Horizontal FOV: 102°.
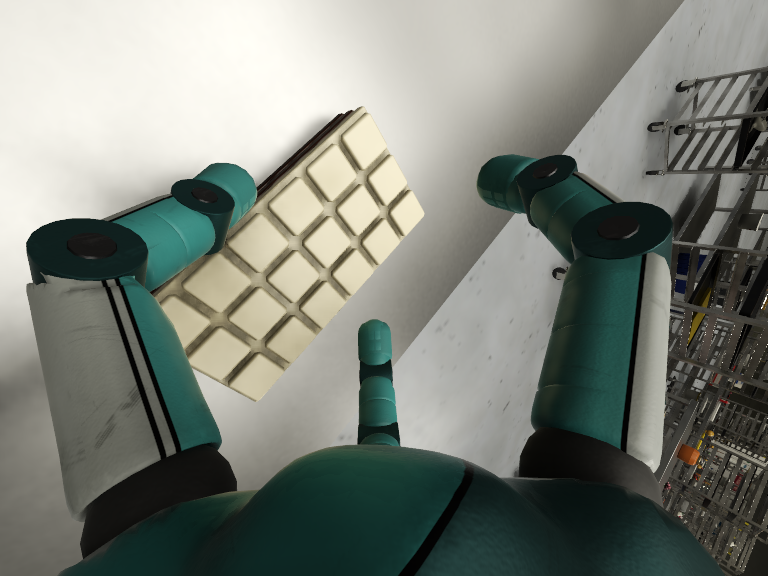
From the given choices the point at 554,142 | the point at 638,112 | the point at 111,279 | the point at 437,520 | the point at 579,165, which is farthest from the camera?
the point at 638,112

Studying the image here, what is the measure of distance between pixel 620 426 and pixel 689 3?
3983 millimetres

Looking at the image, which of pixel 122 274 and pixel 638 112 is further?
pixel 638 112

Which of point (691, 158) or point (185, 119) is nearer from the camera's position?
point (185, 119)

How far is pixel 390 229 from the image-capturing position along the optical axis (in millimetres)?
183

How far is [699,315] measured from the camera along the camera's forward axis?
6.417 feet

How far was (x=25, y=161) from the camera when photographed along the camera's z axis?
11.6 centimetres

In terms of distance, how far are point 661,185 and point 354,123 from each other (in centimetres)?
423.4

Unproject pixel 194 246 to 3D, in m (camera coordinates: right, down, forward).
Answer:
(-0.052, -0.011, 0.084)

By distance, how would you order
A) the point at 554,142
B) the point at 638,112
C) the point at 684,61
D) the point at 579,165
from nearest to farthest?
1. the point at 554,142
2. the point at 579,165
3. the point at 638,112
4. the point at 684,61

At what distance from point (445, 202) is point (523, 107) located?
120 millimetres

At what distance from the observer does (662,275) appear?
6.0cm

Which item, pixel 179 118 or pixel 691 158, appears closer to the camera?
pixel 179 118

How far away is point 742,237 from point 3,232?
12096 mm

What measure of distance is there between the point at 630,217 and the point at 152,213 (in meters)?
0.113

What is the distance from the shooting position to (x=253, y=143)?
0.520 feet

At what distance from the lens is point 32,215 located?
4.76 inches

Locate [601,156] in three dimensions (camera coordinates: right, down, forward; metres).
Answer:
(1.557, -0.941, 2.223)

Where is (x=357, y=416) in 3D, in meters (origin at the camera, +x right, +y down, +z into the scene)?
(-0.126, 0.611, 1.475)

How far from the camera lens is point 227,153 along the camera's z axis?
153 mm

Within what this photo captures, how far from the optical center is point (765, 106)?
96.45 inches

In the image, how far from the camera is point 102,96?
4.85 inches

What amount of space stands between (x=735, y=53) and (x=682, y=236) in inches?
82.34
